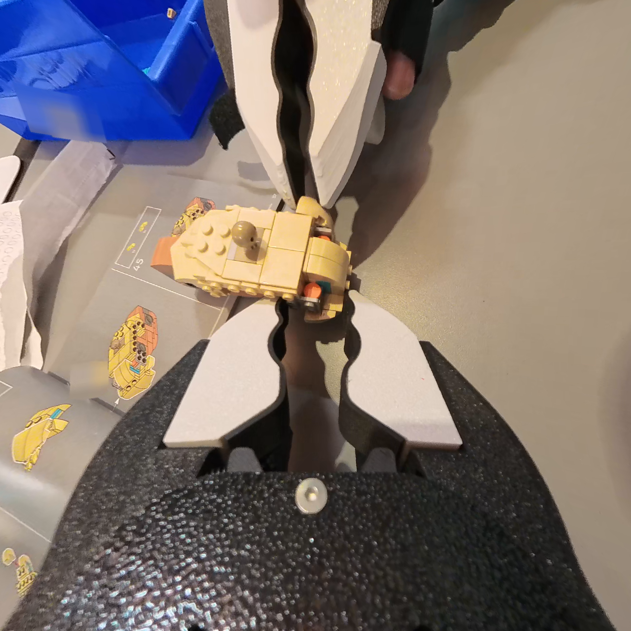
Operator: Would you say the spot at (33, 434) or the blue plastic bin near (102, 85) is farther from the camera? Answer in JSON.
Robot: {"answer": "blue plastic bin near (102, 85)"}
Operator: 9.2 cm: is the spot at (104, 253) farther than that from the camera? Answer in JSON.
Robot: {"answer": true}
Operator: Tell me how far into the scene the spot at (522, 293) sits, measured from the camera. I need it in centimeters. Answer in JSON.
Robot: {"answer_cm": 13.1}
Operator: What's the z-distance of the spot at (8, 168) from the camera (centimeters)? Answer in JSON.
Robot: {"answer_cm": 31.2}
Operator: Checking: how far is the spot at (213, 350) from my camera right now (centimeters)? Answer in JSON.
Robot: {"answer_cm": 8.8}
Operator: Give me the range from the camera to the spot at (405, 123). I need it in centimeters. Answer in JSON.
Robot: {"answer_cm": 17.9}
